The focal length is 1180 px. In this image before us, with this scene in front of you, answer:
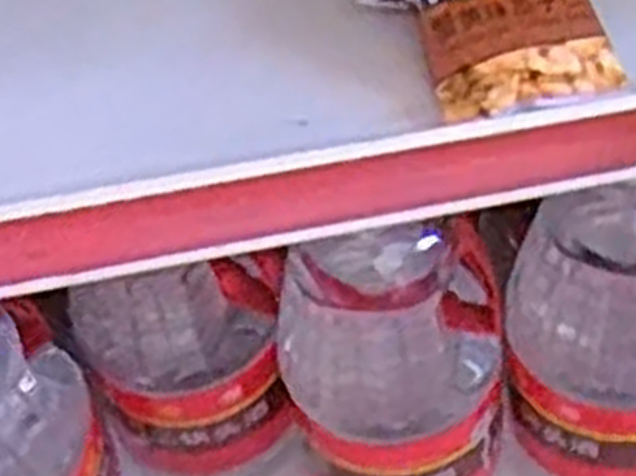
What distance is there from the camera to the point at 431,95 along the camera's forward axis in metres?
0.413

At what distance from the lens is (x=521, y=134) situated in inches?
15.67

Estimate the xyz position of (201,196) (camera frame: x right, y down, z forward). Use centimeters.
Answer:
(-3.9, -1.4, 39.6)

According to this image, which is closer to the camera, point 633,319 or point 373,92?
point 373,92

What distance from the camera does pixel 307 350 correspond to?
599 millimetres

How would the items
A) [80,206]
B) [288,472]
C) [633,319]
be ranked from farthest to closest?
[288,472] → [633,319] → [80,206]

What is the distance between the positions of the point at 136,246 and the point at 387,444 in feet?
0.820

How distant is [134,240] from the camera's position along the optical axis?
1.332 feet

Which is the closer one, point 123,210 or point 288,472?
point 123,210

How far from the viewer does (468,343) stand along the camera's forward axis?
1.980 feet

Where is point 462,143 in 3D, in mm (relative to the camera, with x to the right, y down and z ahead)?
(49, -32, 397)

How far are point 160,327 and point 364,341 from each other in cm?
11.4

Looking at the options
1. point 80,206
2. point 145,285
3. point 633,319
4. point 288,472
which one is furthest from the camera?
point 288,472

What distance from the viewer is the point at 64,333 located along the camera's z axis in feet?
2.055

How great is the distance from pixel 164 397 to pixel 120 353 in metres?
0.033

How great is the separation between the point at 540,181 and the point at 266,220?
3.83 inches

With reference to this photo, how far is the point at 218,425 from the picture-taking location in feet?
2.165

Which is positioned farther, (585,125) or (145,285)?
(145,285)

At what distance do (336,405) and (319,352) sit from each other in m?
0.029

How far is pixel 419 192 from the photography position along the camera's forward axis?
40.7 centimetres

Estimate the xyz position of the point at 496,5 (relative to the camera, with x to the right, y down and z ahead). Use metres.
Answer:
(0.062, -0.081, 0.410)

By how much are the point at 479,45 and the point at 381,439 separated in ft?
0.888

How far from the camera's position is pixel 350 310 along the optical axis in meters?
0.586
